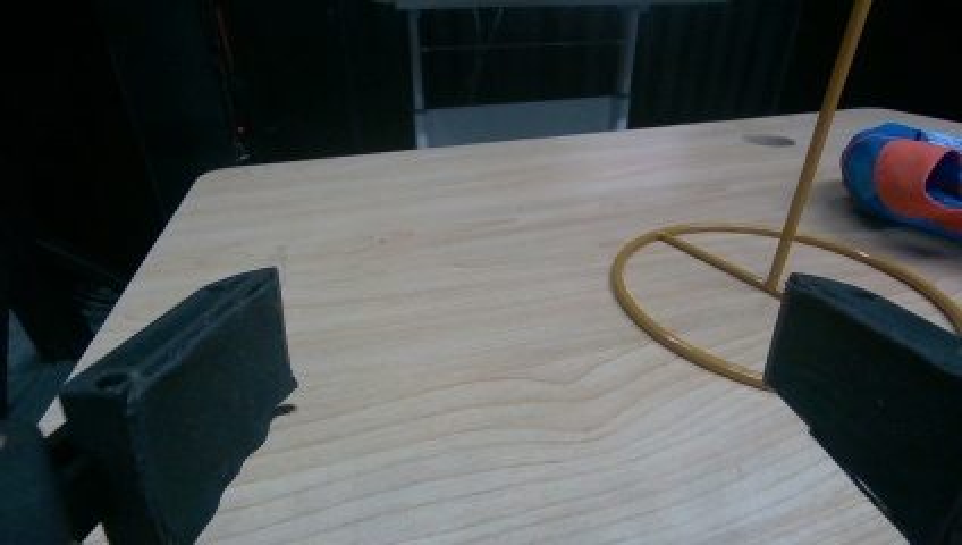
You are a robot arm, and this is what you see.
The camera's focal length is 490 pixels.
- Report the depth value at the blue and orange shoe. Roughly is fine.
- approx. 280 mm
